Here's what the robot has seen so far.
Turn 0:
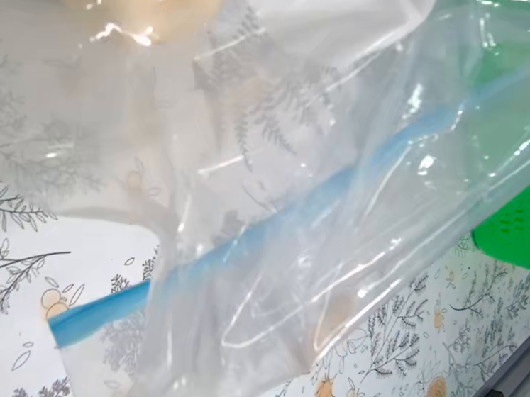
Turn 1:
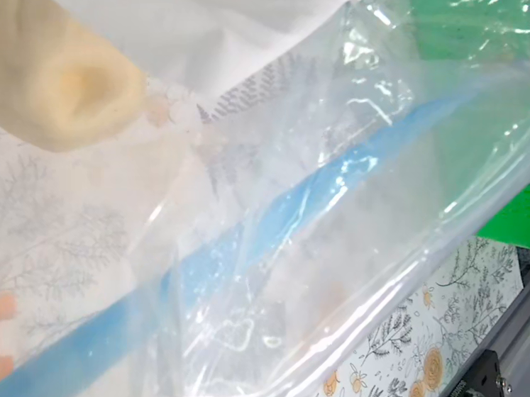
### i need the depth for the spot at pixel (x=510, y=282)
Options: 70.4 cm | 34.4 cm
70.4 cm

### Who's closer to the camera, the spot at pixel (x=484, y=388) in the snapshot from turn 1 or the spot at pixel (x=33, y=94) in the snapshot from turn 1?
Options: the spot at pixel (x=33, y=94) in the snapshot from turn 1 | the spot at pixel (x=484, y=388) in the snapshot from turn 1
the spot at pixel (x=33, y=94) in the snapshot from turn 1

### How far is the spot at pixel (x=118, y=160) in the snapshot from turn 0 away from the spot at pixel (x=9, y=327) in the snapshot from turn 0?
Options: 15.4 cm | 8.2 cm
8.2 cm

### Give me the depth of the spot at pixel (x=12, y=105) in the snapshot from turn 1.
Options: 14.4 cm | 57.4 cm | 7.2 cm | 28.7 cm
14.4 cm

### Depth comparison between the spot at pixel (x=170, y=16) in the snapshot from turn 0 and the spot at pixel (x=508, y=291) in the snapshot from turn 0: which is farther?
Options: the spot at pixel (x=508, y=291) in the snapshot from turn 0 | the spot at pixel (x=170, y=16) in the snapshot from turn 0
the spot at pixel (x=508, y=291) in the snapshot from turn 0

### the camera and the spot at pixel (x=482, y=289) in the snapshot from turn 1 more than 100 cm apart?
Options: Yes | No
No

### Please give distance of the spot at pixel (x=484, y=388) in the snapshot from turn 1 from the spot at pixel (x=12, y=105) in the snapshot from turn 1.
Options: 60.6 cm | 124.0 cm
60.6 cm

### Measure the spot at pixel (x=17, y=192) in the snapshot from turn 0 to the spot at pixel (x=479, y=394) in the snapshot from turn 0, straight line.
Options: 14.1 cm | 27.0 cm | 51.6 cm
51.6 cm

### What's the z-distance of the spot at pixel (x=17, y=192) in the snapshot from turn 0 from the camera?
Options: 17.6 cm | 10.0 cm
17.6 cm

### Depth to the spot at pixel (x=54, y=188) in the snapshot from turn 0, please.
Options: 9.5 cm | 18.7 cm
18.7 cm

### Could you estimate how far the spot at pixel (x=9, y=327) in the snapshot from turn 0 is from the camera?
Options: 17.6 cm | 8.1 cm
17.6 cm

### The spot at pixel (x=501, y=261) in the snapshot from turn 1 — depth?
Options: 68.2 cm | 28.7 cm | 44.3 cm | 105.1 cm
68.2 cm

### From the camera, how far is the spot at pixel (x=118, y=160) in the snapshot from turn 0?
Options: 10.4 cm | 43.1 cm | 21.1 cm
21.1 cm

